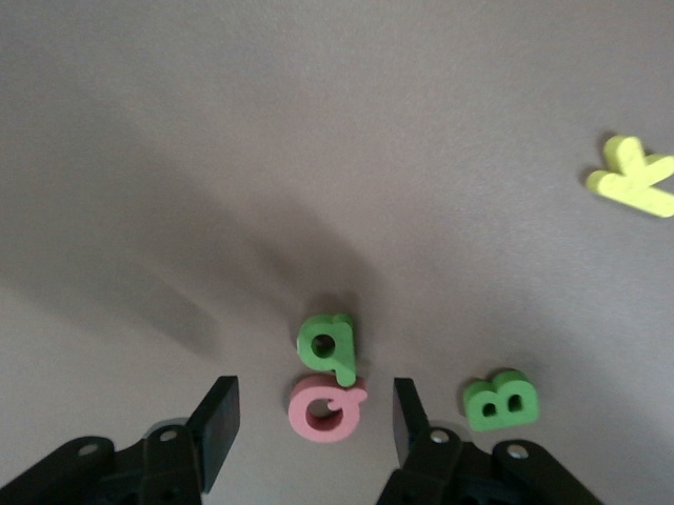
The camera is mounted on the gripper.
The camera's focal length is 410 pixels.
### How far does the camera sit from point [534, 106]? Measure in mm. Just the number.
149

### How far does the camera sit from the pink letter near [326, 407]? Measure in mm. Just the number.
193

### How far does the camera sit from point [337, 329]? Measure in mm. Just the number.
171

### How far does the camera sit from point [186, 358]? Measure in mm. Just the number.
186

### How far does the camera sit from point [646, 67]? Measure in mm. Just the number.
144

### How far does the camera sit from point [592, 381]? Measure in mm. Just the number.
188

